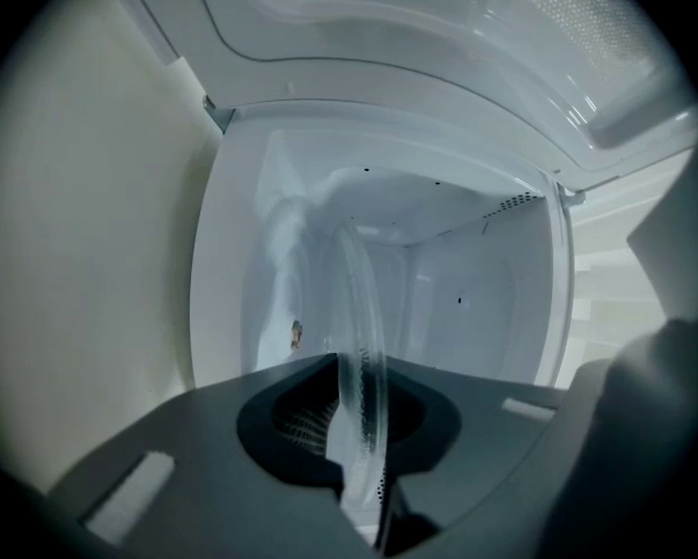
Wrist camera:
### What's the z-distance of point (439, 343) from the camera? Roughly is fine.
about 23 centimetres

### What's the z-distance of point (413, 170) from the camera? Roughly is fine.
about 9 centimetres

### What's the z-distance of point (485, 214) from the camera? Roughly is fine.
about 13 centimetres

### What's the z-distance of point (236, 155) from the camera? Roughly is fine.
about 6 centimetres

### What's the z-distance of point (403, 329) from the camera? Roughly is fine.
about 32 centimetres

